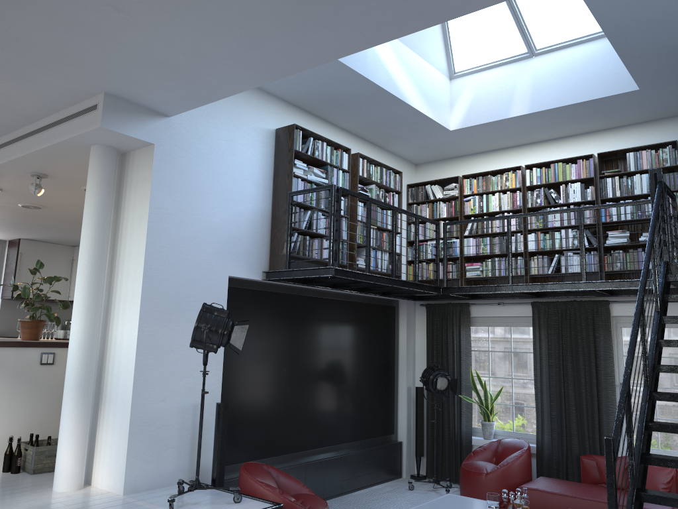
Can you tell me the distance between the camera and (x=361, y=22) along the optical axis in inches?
149

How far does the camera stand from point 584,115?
6.98 m

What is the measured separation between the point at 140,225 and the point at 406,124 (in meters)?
3.64

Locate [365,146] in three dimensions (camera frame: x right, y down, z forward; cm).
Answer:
(36, -116, 802)

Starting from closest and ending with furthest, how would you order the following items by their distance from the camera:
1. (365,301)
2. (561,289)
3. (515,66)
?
(561,289), (515,66), (365,301)

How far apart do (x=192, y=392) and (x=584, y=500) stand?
4.03m

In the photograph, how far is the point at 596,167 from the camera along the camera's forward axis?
7.23 metres

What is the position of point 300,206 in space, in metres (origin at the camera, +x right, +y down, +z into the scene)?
(-0.43, -0.27, 6.56)

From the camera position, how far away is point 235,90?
488 centimetres

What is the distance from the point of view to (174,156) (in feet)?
18.0

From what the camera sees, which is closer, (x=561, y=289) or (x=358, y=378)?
(x=561, y=289)

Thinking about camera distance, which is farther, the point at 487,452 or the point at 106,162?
the point at 487,452

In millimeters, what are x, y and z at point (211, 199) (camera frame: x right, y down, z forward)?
(-1260, -307, 5802)

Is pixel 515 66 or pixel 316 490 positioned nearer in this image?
pixel 316 490

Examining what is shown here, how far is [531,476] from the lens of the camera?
6.79 m

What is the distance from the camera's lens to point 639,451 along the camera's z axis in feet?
11.5

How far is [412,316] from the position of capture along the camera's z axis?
28.1ft

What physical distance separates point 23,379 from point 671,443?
6941mm

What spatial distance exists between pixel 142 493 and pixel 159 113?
3.31 metres

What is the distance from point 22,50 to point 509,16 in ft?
16.6

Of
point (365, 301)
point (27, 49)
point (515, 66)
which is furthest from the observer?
point (365, 301)

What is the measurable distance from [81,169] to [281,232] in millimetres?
2222

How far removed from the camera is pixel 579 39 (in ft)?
22.0
